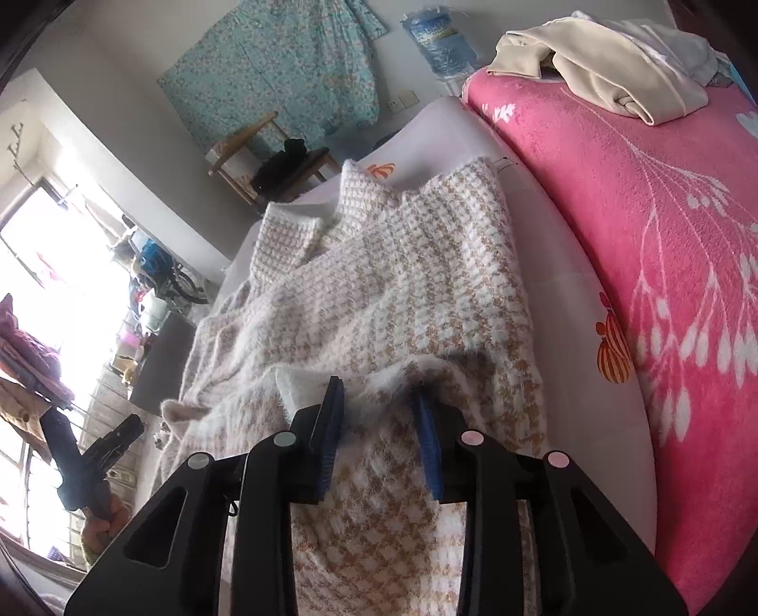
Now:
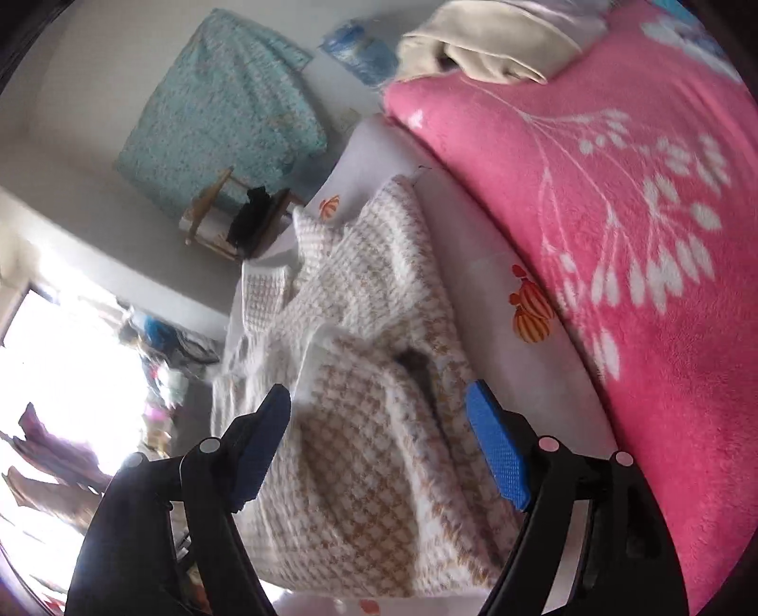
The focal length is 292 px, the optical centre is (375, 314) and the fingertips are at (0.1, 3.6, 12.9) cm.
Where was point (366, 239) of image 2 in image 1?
[434, 212]
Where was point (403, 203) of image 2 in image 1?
[490, 187]
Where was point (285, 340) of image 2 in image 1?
[301, 299]
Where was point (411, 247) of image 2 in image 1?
[497, 235]
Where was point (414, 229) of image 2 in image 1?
[500, 217]
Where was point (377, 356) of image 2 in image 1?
[432, 347]
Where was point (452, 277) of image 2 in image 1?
[530, 284]
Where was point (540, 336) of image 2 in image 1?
[620, 377]
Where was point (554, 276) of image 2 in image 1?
[642, 317]
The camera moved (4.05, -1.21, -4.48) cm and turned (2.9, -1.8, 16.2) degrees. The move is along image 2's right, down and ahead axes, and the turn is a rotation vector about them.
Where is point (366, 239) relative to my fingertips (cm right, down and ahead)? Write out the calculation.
Same point in image 1: (434, 212)
Lens distortion: small
Without the rotation = (434, 212) rotated by (-2.9, 1.8, -16.2) degrees = (414, 214)
Parallax in x = 414 - 366 = 48 px
Pixels from centre = 414 - 375 = 39 px
Depth = (focal length × move right - pixels from centre × move ahead) / parallax = (292 × 4.05 - 39 × (-4.48)) / 48 = (1182.6 - (-174.72)) / 48 = 1357.32 / 48 = 28.3 cm
Right of the camera ≈ -0.8 cm
Down from the camera ≈ -7.5 cm
Offset = (right, down, depth) - fingertips = (-0.8, -7.5, 28.3) - (0.1, 3.6, 12.9) = (-0.9, -11.1, 15.4) cm
Is that point where the fingertips would close? no
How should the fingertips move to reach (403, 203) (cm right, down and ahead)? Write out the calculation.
Same point in image 1: (490, 187)
Lens distortion: too large to triangulate
Estimated depth ≈ 25.0 cm
Right of the camera ≈ 2.6 cm
Down from the camera ≈ -10.0 cm
Offset = (right, down, depth) - fingertips = (2.6, -10.0, 25.0) - (0.1, 3.6, 12.9) = (2.5, -13.6, 12.1) cm
Is that point where the fingertips would close? no
